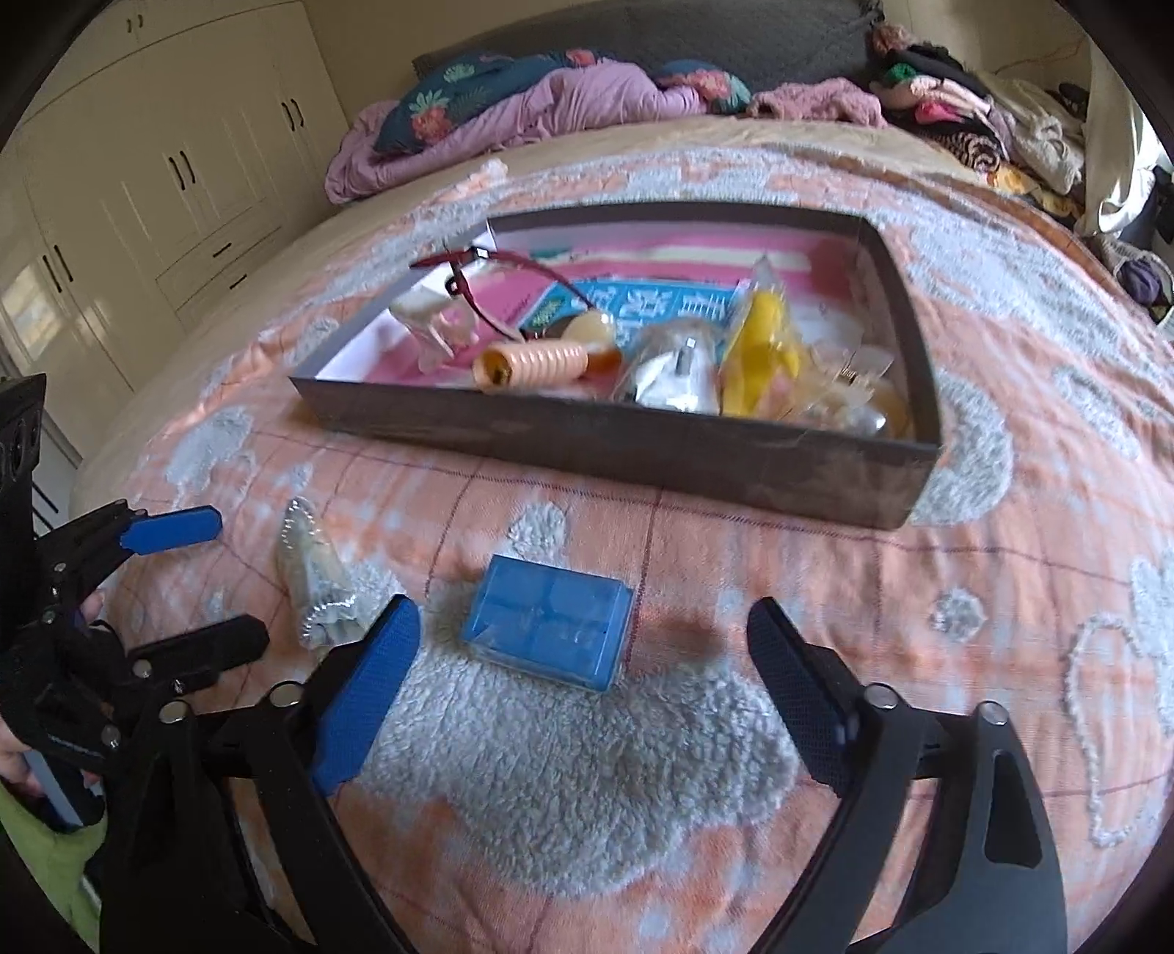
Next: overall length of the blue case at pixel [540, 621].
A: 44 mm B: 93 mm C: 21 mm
A
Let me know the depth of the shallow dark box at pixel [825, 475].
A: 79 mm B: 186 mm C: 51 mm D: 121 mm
D
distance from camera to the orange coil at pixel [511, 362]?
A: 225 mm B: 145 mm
B
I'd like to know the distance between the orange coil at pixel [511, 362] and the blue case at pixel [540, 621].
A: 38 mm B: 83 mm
B
